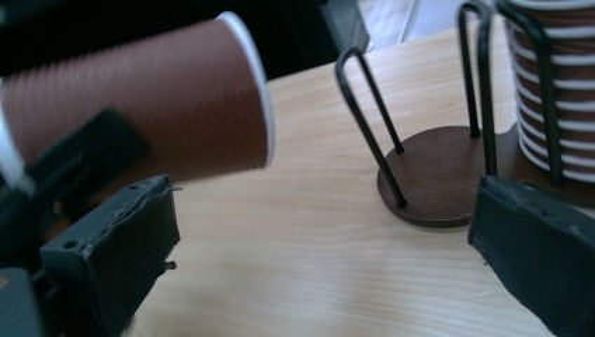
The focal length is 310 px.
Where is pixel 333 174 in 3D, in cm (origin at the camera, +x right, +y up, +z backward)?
(4.0, -0.7, -33.2)

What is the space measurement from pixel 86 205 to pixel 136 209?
7.6 cm

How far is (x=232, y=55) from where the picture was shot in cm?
14.1

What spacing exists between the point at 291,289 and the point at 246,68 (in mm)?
187

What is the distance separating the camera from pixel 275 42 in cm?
138.4

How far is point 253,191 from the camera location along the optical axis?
0.382 meters

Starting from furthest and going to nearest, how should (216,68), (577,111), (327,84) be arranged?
(327,84), (577,111), (216,68)

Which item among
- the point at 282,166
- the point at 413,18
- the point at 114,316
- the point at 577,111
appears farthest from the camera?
the point at 413,18

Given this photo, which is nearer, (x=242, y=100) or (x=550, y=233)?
(x=550, y=233)

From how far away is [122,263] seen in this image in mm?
63

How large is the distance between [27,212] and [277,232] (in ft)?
0.719

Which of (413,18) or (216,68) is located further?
(413,18)

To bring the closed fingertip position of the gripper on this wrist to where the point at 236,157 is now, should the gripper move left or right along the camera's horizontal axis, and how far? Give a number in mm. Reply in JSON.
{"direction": "left", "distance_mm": 40}

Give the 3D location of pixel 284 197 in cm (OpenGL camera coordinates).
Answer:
(-1.4, -3.3, -34.5)

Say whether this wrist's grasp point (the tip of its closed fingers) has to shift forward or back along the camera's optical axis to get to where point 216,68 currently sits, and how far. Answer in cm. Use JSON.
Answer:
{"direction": "forward", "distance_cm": 2.7}

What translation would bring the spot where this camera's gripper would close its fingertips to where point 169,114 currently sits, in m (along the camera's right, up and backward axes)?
(-0.065, 0.030, -0.022)

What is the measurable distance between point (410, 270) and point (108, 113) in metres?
0.209

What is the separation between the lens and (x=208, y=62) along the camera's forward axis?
0.139 meters

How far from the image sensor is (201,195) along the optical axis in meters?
0.435

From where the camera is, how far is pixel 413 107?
351 mm

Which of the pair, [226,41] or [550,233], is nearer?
[550,233]

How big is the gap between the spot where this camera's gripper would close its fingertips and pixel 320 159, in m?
0.253

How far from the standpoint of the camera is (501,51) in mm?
347

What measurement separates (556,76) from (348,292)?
18.5 cm

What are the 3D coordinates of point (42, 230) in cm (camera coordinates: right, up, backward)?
(-9.9, -2.4, -11.8)

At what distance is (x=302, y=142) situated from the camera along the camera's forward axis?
407 millimetres

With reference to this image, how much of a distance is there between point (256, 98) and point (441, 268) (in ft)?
0.558
